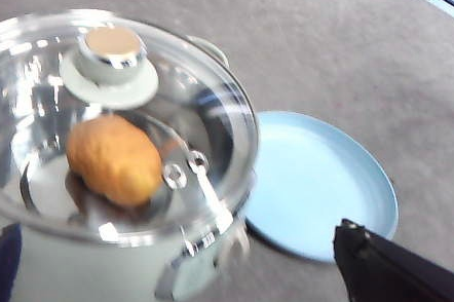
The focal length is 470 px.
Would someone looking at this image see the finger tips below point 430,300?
no
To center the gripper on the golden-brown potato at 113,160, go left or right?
left
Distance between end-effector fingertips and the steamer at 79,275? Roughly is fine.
19 cm
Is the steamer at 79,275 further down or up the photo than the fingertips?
down
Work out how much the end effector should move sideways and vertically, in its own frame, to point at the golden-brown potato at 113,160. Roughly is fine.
left by 5 cm, down by 7 cm
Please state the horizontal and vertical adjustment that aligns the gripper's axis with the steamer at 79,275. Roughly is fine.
left by 7 cm, down by 12 cm
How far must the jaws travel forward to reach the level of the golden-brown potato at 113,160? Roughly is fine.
23 cm
